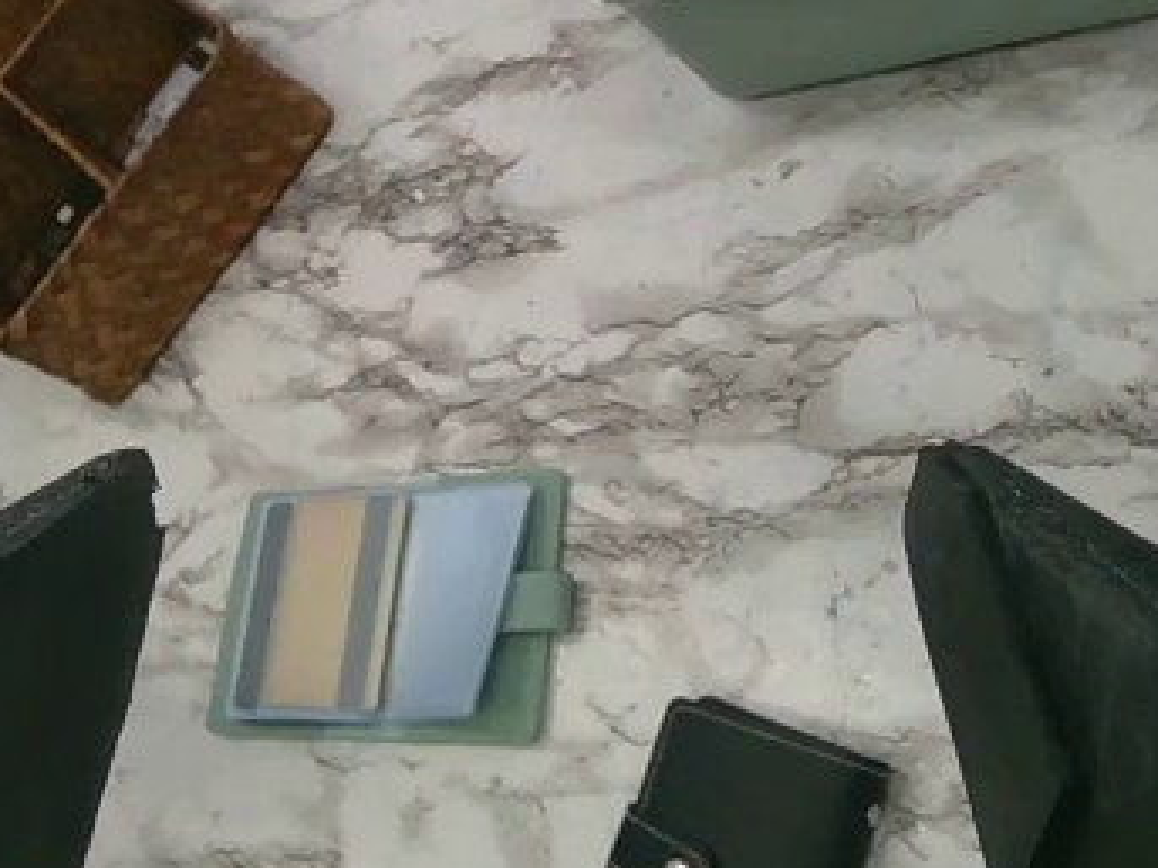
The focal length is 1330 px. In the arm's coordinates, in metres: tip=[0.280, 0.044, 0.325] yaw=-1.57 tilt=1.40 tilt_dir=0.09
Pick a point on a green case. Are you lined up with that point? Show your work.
Green case: pixel (538, 606)
Where the gripper would land, going straight down: (1063, 823)
Offset right in the picture: about -0.172 m
Offset up in the picture: about 0.086 m
Picture right, in the arm's axes = (cos(yaw), sin(yaw)) = (cos(-1.57), sin(-1.57)) = (0.001, -1.000)
Picture up, in the arm's axes = (-sin(yaw), cos(yaw)) = (1.000, 0.001)
Move = offset right * picture right + offset up * picture up = -0.172 * (0.001, -1.000) + 0.086 * (1.000, 0.001) = (0.086, 0.172) m
New position = tip + move = (0.280, 0.044) + (0.086, 0.172) = (0.366, 0.216) m
Length of the move = sqrt(0.086^2 + 0.172^2) = 0.192 m
Lined up (within 0.02 m)? 0.192 >= 0.02, so no
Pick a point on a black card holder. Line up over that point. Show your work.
Black card holder: pixel (741, 849)
Where the gripper would land, going straight down: (1063, 823)
Offset right in the picture: about -0.094 m
Offset up in the picture: about -0.004 m
Picture right, in the arm's axes = (cos(yaw), sin(yaw)) = (cos(-1.57), sin(-1.57)) = (0.001, -1.000)
Picture up, in the arm's axes = (-sin(yaw), cos(yaw)) = (1.000, 0.001)
Move = offset right * picture right + offset up * picture up = -0.094 * (0.001, -1.000) + (-0.004) * (1.000, 0.001) = (-0.004, 0.094) m
New position = tip + move = (0.280, 0.044) + (-0.004, 0.094) = (0.276, 0.138) m
Length of the move = sqrt((-0.004)^2 + 0.094^2) = 0.094 m
Lined up before moving (within 0.02 m)? 0.094 >= 0.02, so no
